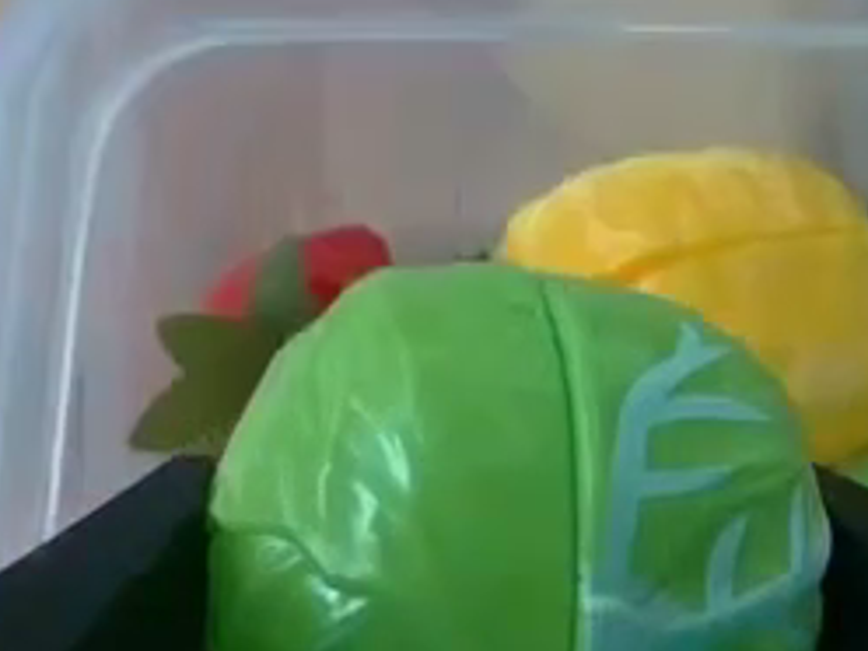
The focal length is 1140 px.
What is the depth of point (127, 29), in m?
0.204
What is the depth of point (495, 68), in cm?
19.9
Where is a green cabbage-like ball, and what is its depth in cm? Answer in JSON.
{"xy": [519, 551], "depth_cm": 7.8}
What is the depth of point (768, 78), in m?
0.195
